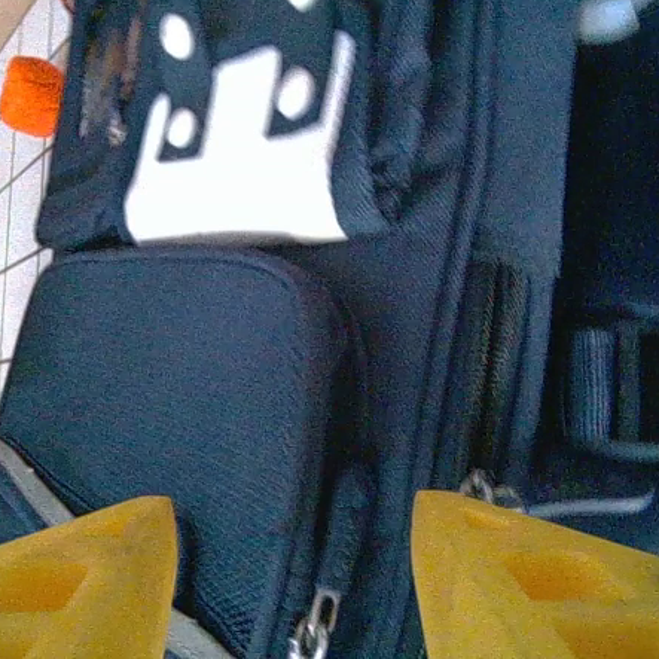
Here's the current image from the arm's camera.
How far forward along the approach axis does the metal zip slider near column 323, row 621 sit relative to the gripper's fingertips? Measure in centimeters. 2.2
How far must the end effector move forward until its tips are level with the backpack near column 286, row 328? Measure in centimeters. 6.8
